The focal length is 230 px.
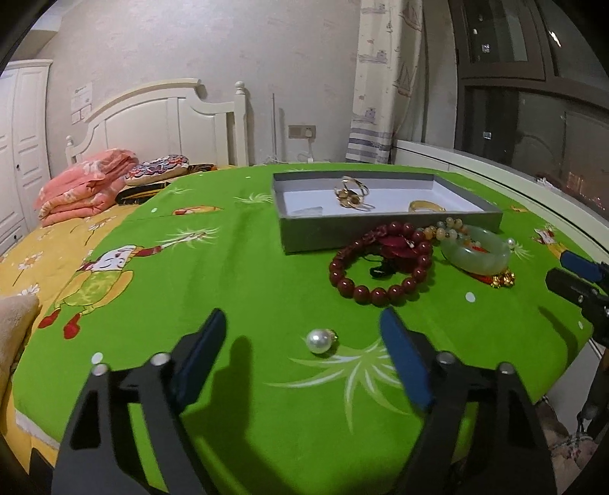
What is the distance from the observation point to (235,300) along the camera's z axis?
0.15m

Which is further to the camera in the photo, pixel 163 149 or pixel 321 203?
pixel 163 149

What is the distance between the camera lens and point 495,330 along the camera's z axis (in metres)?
0.12

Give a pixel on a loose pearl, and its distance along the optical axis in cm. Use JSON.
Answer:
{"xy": [318, 341], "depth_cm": 11.5}

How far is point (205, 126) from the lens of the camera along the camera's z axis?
122.7cm

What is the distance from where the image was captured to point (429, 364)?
6.7cm

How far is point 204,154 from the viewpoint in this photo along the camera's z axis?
1.32 meters

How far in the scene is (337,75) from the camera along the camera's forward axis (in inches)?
46.63

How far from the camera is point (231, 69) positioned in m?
1.09

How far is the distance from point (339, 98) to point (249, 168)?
44.99 inches

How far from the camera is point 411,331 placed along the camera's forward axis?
0.09m

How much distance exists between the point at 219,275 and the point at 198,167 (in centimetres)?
123.1

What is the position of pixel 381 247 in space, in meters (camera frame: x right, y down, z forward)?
(0.061, -0.002, 0.179)

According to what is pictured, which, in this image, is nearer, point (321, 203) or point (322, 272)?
point (322, 272)

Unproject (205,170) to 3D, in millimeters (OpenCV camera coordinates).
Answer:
(-542, -446, 1169)

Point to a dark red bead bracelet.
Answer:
(380, 266)

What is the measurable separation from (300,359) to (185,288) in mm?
104

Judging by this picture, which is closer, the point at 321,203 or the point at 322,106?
the point at 321,203

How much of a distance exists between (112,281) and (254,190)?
0.26 metres
